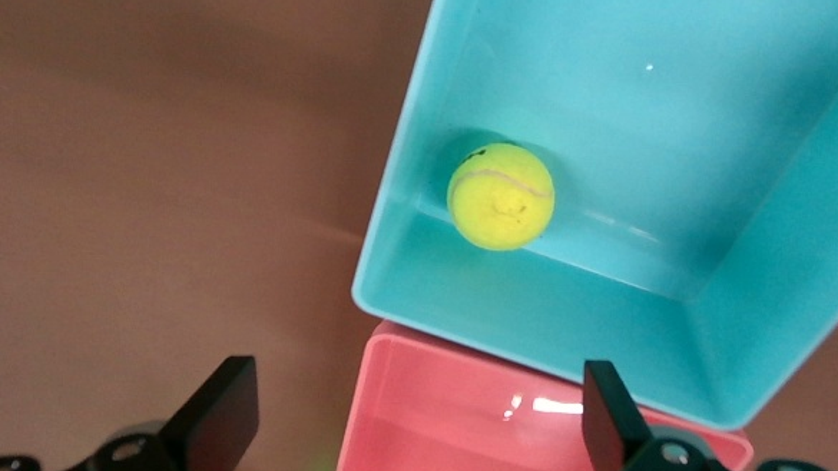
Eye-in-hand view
[INFO] the glossy cyan plastic bin at <673, 12> approach depth from the fingertips (millimeters): 150
[INFO] the tennis ball forward separation from the fingertips along the gripper's axis (millimeters): 149
[INFO] the glossy cyan plastic bin at <673, 12> side-to-side offset from the fingertips (millimeters): 127 to the right
[INFO] the tennis ball lateral offset from jaws (millimeters): 34 to the right
